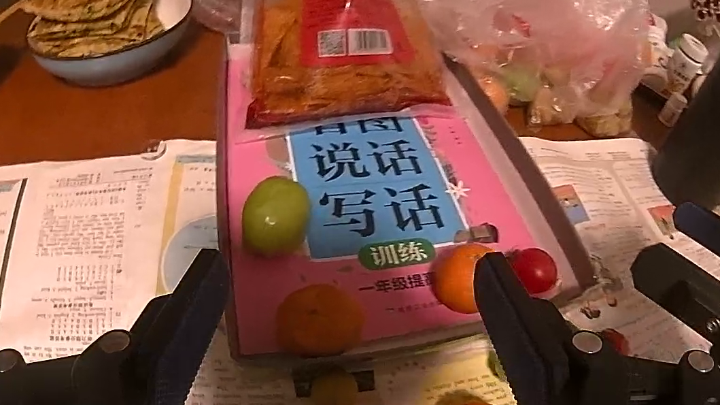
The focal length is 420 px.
**If the robot clears objects from left to right in the image, which does it pick first, the green fruit seen at (279, 208) or the pink book?**
the green fruit

**If a sheet slid horizontally across the camera's lens and covered the green fruit seen at (279, 208) before the pink book, which side did it come in from, left or right?**
left

